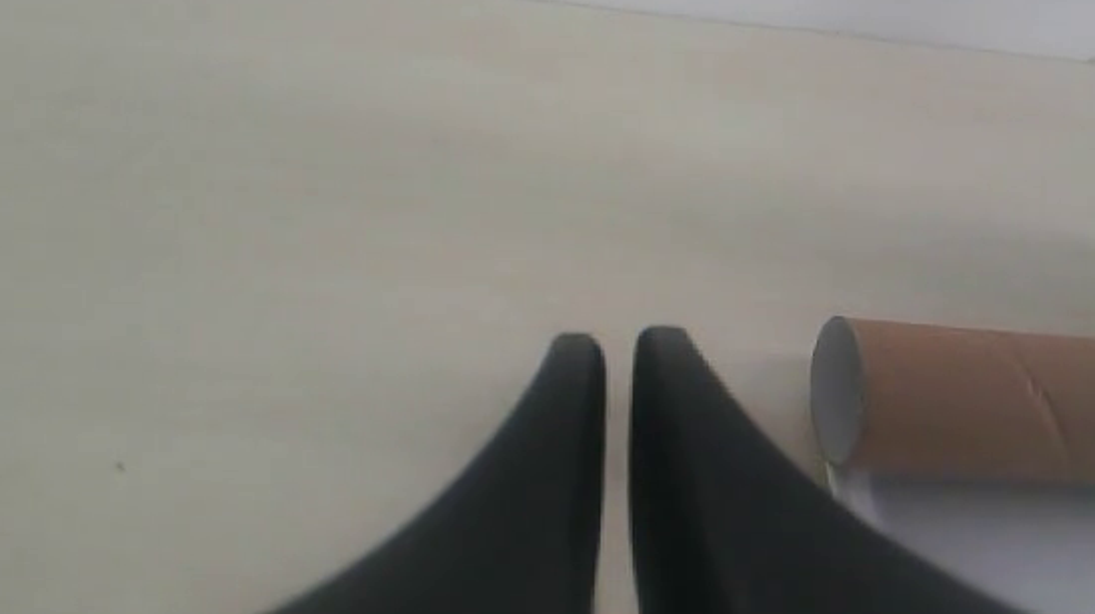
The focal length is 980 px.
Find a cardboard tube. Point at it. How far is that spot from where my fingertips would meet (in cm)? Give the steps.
Where the fingertips would meet: at (632, 446), depth ≈ 12.0 cm
Cardboard tube: at (913, 399), depth ≈ 32.1 cm
Forward = object depth - fingertip depth = 32.1 - 12.0 = 20.1 cm
Right of the fingertips ≈ 9.4 cm
Down from the fingertips ≈ 3.8 cm
Straight-line distance = √(forward² + right² + down²) = √(20.1² + 9.4² + 3.8²) = 22.5 cm
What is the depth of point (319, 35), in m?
0.59
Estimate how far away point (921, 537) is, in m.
0.33
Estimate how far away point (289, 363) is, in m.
0.37
